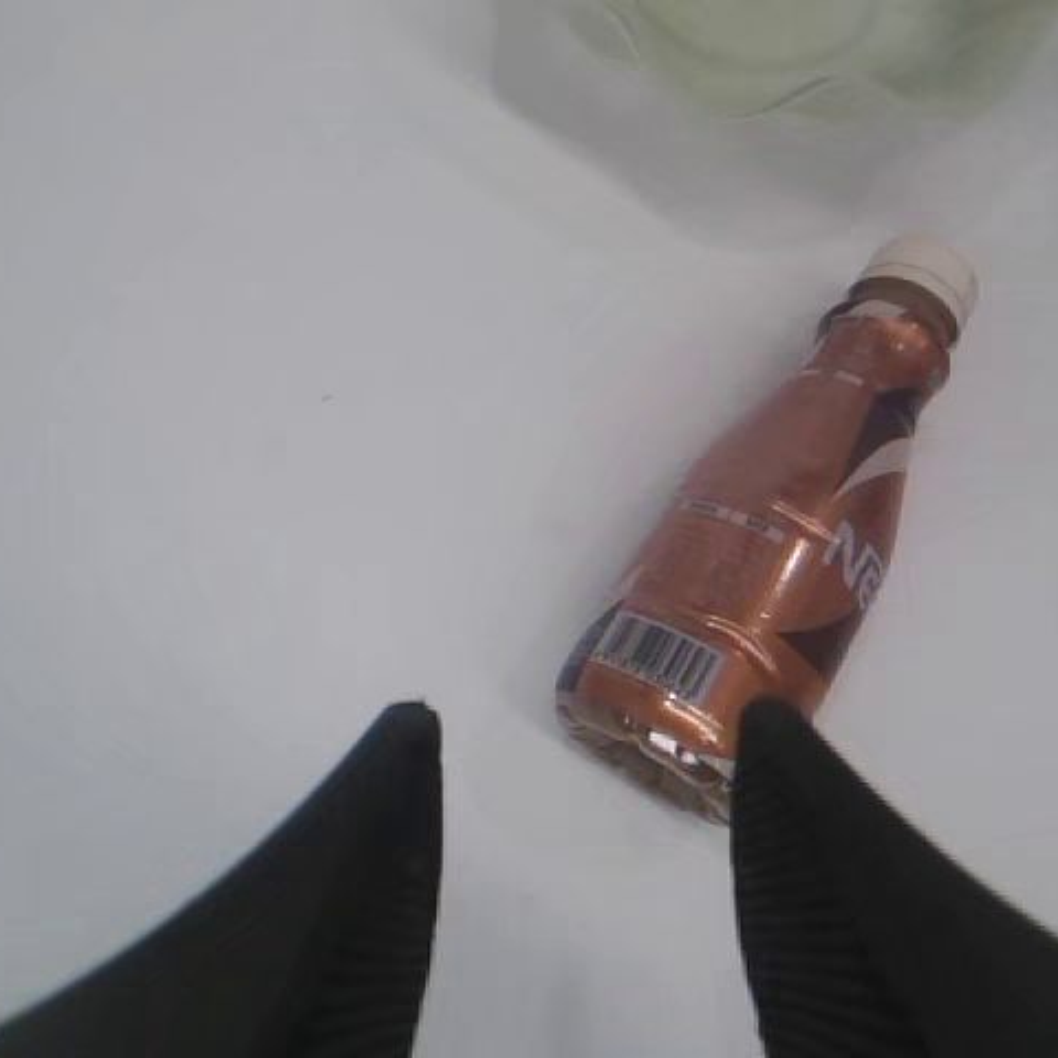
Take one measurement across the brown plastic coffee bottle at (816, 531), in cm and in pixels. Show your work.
Physical span: about 5.2 cm
Endpoints: (701, 457), (885, 575)
Span in pixels = sqrt((885 - 701)^2 + (575 - 457)^2) = 219 px
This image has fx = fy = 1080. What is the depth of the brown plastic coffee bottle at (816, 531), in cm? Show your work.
Depth = focal length * physical span / span in pixels = 1080 * 5.2 / 219 = 25.6 cm
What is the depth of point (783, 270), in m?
0.340
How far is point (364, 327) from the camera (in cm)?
31.8
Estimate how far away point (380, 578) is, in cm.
29.3
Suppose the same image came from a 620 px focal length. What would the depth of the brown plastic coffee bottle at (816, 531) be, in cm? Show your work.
Depth = focal length * physical span / span in pixels = 620 * 5.2 / 219 = 14.7 cm
